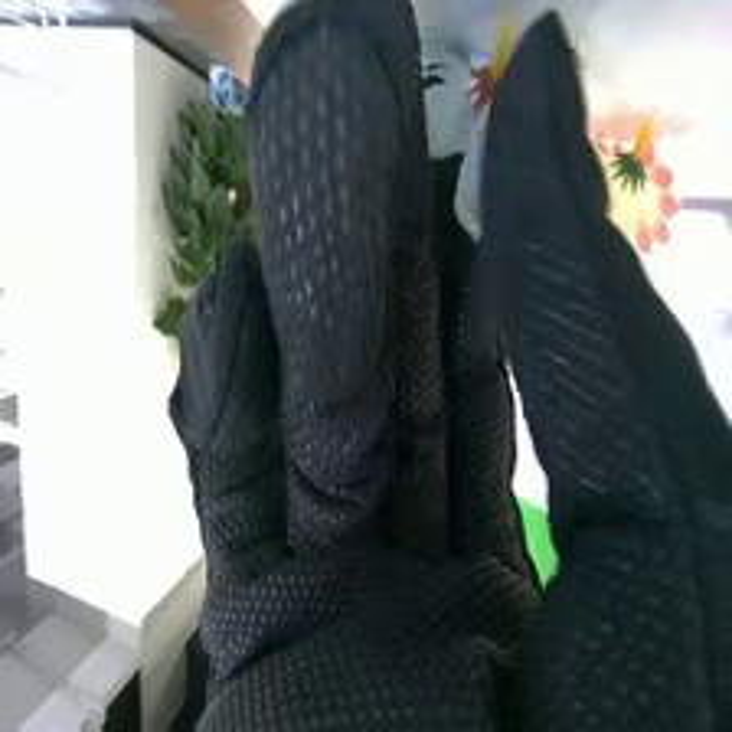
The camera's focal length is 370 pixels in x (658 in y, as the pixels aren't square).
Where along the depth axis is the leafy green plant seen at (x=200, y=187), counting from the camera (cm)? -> 167.1
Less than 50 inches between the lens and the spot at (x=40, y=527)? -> No.
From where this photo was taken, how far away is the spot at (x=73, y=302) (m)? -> 1.568
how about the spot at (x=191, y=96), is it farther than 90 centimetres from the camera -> Yes.
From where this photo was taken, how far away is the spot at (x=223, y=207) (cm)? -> 174.3
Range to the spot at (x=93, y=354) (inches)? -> 63.2
